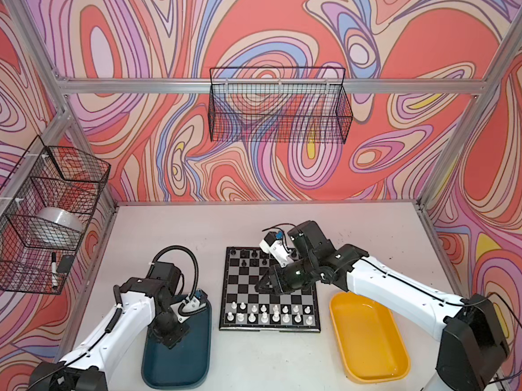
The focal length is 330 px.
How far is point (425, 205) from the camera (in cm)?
128.5
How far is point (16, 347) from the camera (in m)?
0.773
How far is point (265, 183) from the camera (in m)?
1.221
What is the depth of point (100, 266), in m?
1.055
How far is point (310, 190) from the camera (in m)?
1.245
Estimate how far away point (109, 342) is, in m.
0.481
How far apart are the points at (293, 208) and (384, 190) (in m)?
0.359
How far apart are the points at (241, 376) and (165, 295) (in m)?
0.353
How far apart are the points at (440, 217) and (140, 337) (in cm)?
108.8
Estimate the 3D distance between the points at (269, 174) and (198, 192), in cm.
27.8
